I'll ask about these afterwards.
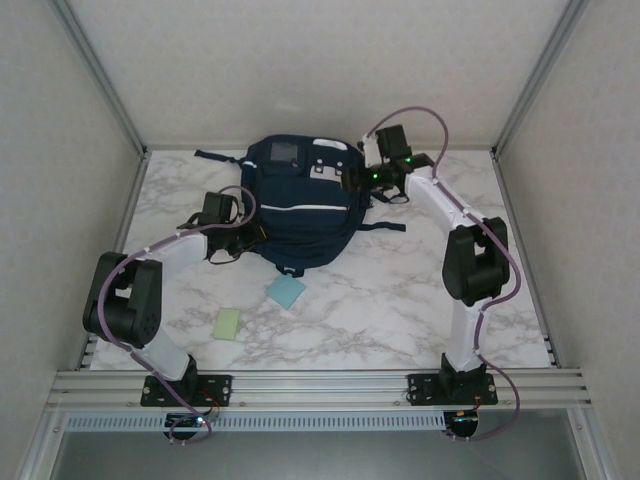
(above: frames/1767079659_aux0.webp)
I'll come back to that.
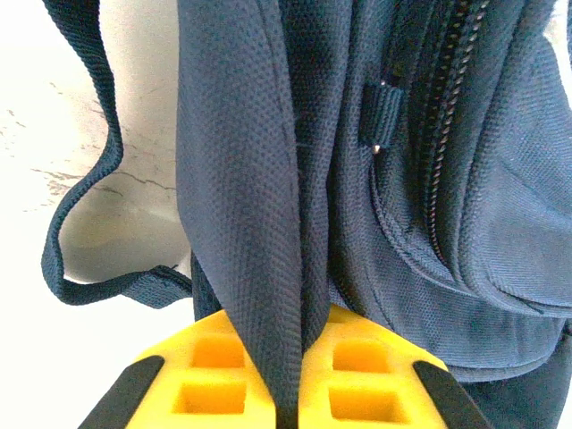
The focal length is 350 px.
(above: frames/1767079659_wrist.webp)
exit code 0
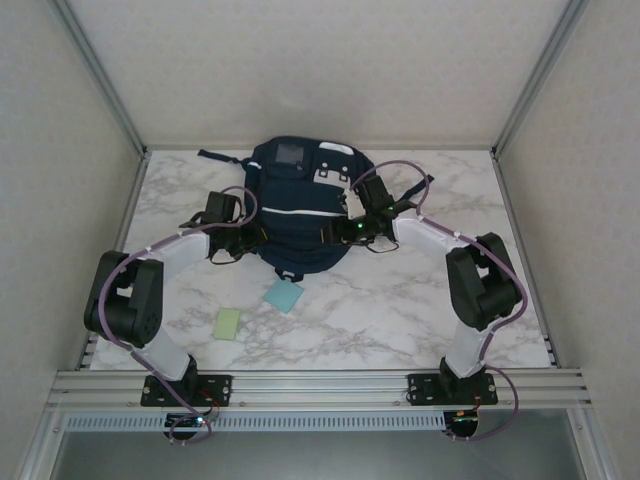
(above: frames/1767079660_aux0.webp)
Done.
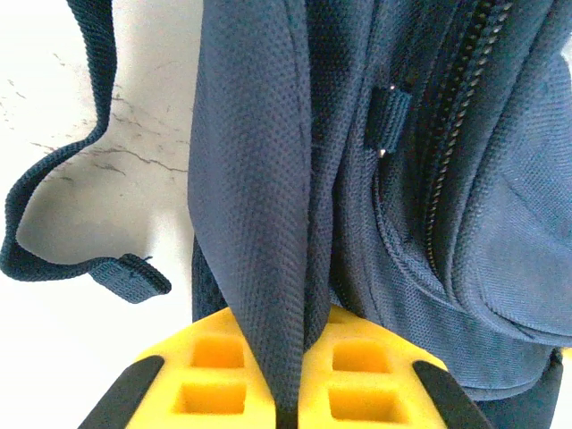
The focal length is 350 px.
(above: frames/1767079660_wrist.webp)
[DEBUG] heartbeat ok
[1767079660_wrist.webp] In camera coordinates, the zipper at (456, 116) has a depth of 8.8 centimeters.
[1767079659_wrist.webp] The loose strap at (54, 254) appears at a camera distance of 10.0 centimeters.
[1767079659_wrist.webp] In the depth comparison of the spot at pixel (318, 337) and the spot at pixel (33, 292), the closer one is the spot at pixel (318, 337).
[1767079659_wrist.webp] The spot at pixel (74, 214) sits 10.8 centimeters from the camera.
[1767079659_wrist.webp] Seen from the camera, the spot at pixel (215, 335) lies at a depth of 7.1 centimeters.
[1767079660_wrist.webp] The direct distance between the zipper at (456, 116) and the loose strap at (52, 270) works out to 12.0 centimeters.
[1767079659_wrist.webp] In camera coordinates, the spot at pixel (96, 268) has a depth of 11.5 centimeters.
